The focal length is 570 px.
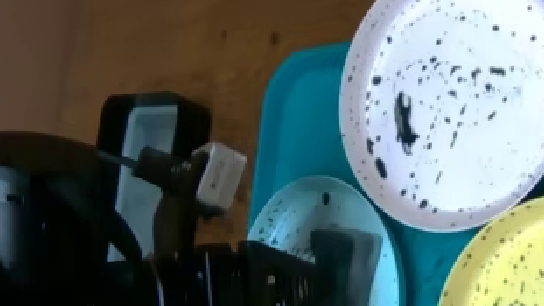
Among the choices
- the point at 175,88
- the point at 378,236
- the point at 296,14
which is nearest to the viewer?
the point at 378,236

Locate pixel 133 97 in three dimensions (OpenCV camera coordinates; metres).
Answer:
(-0.153, -0.063, 0.699)

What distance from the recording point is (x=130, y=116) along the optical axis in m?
0.763

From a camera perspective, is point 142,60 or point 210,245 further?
point 142,60

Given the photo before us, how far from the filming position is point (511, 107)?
1.128 feet

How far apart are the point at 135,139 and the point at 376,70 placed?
0.403 metres

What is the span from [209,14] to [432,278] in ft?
1.404

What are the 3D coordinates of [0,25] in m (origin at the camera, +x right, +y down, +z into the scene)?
(-0.394, -0.187, 0.949)

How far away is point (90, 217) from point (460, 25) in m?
0.260

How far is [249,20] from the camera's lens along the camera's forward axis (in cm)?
61.9

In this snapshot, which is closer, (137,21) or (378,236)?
(378,236)

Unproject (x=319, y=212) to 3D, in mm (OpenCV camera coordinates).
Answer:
(41, 50, 479)

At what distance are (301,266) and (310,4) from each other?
277 mm

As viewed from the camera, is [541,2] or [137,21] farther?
[137,21]

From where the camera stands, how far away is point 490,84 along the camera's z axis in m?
0.357

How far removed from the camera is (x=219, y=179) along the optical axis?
1.212 ft

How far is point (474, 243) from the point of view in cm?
33.8

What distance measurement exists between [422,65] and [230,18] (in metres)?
0.298

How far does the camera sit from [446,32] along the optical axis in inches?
15.24

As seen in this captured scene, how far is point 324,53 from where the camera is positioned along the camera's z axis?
0.492m

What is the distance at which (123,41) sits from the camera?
0.847 meters

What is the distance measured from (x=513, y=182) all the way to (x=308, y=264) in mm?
144

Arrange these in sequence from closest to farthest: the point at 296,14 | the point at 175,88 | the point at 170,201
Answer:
the point at 170,201 < the point at 296,14 < the point at 175,88
